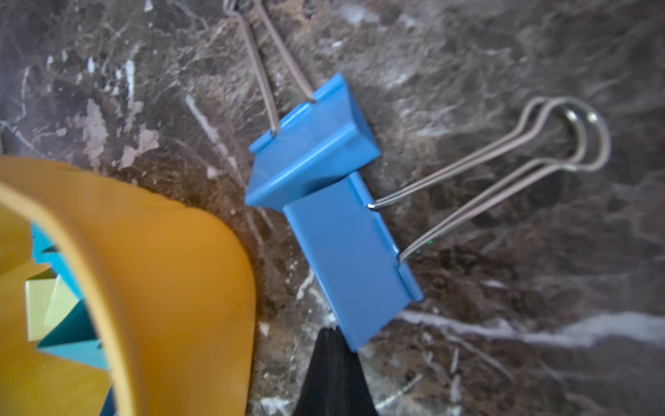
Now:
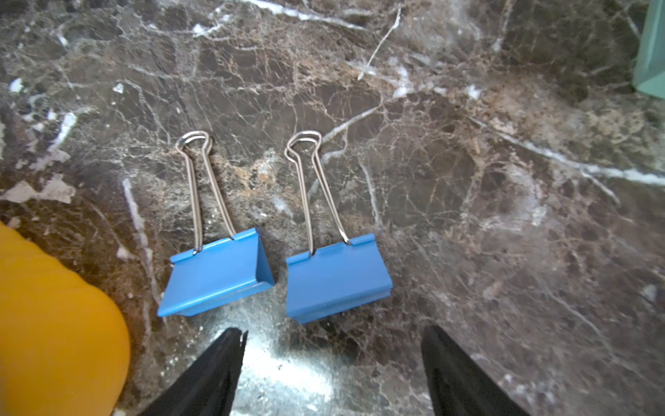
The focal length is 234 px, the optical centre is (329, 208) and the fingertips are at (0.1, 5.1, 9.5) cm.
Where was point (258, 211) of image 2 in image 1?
[329, 44]
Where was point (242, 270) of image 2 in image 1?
[334, 125]
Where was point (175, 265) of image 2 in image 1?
[257, 155]
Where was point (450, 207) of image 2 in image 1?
out of view
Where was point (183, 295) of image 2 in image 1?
[272, 171]
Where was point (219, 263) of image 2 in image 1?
[304, 133]
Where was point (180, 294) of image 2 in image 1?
[269, 171]
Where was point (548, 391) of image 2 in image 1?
out of view
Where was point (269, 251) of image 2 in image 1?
[360, 90]
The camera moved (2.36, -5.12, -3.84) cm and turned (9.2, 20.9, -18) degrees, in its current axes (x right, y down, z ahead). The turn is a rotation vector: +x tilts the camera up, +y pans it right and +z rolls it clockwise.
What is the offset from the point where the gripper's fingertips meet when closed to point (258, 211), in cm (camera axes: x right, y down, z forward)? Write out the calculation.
Match in image 1: (329, 44)
Lens distortion: small
With the camera's turn undone = (329, 44) rotated by (-9.2, -20.9, 18) degrees = (289, 85)
Shift in y = 85 - 211 = -126 px
Pixels from centre = 85 - 208 = -123 px
Depth = (focal length × move down - pixels from centre × move ahead) / shift = (234 × (-5.12) - (-123) × (-3.84)) / (-126) = (-1198.08 - 472.32) / (-126) = -1670.4 / (-126) = 13.3 cm
Right of the camera = (x - centre x) × depth / focal length = (258 - 329) × 13.3 / 234 = -4.0 cm
Down from the camera = (y - centre y) × depth / focal length = (211 - 208) × 13.3 / 234 = 0.2 cm
From the fingertips = (right, down, depth) - fingertips = (-4.0, 0.2, 13.3) - (0.1, 5.1, 9.5) = (-4.1, -4.9, 3.8) cm
Between the fingers? no
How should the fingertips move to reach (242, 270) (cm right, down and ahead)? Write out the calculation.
Match in image 1: (334, 125)
Lens distortion: small
With the camera's turn undone = (334, 125) rotated by (-9.2, -20.9, 18) degrees = (269, 155)
Shift in y = 155 - 270 = -115 px
Pixels from centre = 155 - 208 = -53 px
Depth = (focal length × move down - pixels from centre × move ahead) / shift = (234 × (-5.12) - (-53) × (-3.84)) / (-115) = (-1198.08 - 203.52) / (-115) = -1401.6 / (-115) = 12.2 cm
Right of the camera ≈ -4.6 cm
Down from the camera ≈ 3.0 cm
From the fingertips = (right, down, depth) - fingertips = (-4.6, 3.0, 12.2) - (0.1, 5.1, 9.5) = (-4.7, -2.1, 2.7) cm
Between the fingers? no
